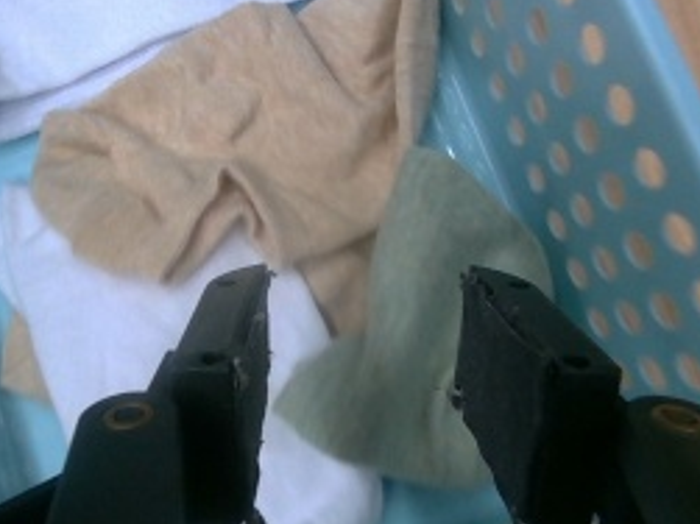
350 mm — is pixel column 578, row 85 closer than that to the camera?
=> yes
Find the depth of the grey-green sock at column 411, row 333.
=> The camera is 149 mm from the grey-green sock at column 411, row 333.
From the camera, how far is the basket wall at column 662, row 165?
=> That's 130 mm.
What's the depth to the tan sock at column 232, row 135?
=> Looks like 183 mm.
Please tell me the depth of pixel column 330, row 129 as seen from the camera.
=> Approximately 186 mm.
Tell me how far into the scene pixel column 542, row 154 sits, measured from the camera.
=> I'd estimate 174 mm.
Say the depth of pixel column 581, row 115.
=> 151 mm, roughly.
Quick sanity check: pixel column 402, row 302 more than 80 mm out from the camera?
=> yes
